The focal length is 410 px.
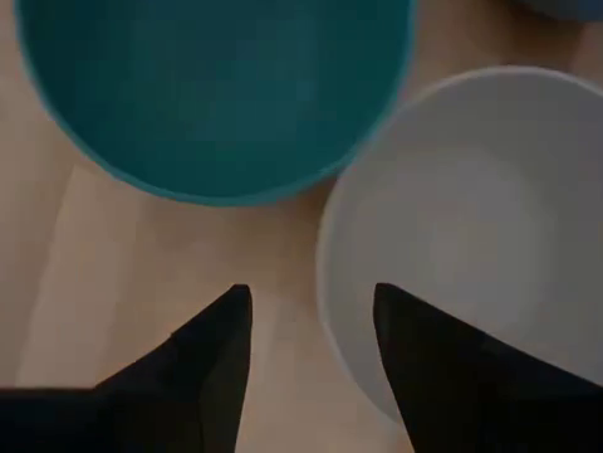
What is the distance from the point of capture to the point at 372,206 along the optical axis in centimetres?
21.7

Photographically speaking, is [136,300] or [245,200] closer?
[245,200]

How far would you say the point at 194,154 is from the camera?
7.22 inches

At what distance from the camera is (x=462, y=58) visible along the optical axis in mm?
242

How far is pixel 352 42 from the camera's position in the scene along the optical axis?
190 millimetres

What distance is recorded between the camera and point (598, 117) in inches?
7.77

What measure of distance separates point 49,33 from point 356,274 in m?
0.175

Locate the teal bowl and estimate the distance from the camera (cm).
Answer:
(214, 87), 20.1 cm

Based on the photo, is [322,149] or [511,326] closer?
[322,149]

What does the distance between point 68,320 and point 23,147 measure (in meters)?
0.098

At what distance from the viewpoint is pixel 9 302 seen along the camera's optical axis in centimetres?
21.4

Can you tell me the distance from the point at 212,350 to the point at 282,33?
0.182 metres

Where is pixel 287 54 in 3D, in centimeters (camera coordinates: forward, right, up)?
(20.5, -0.8, 8.6)

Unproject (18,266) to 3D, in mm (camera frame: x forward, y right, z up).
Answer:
(214, -156, -22)

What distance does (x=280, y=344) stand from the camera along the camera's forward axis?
0.764 ft

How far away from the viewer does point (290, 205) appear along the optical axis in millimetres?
232

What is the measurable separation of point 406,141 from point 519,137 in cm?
6.6

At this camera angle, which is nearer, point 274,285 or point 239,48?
point 239,48
